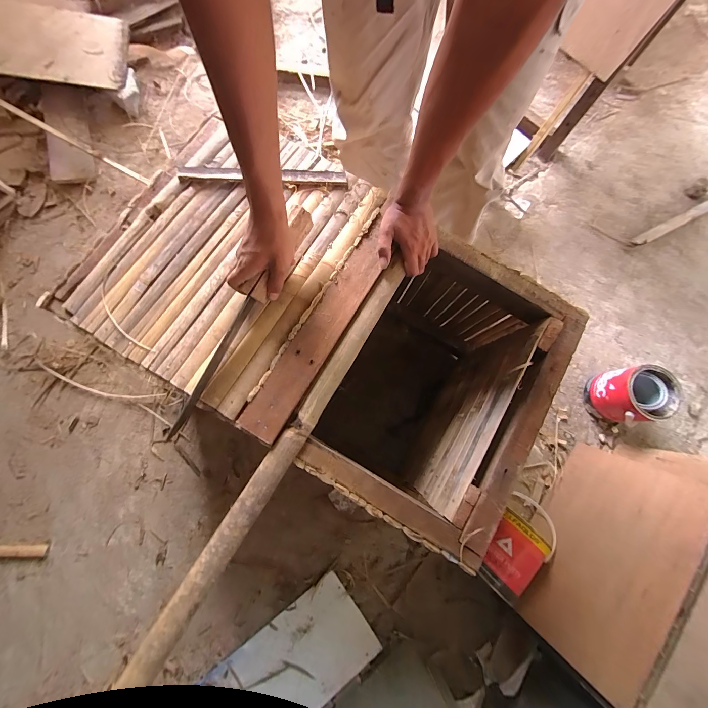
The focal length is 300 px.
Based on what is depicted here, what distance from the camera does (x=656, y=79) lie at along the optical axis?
48.99 inches

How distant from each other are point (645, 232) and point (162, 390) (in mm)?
1669

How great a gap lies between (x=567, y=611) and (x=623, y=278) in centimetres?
101.6

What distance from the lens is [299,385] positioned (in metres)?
0.455

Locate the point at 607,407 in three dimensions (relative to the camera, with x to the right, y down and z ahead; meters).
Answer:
(0.727, 0.155, 0.862)

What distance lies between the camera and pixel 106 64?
999mm

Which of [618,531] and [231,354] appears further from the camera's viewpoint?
[618,531]

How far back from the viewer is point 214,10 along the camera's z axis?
261 mm

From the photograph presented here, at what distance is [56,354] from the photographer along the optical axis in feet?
2.912

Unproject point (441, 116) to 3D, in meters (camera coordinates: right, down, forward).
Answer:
(0.096, -0.262, 0.331)

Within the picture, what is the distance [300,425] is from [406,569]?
0.634 m

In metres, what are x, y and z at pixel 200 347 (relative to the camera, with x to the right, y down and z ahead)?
(-0.239, -0.011, 0.468)

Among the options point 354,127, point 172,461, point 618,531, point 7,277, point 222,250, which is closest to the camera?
point 222,250

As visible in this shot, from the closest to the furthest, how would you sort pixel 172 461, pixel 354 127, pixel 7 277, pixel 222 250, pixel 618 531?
pixel 222 250, pixel 354 127, pixel 618 531, pixel 172 461, pixel 7 277

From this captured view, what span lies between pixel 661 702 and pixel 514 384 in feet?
2.035

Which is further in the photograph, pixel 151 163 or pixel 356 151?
pixel 151 163

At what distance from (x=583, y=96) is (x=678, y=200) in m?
0.534

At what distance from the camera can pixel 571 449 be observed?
88.1 cm

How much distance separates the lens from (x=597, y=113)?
117.4 cm

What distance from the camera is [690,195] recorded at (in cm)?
107.7

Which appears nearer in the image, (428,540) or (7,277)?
(428,540)

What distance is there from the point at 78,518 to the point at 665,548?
139.5cm

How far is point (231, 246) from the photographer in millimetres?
504
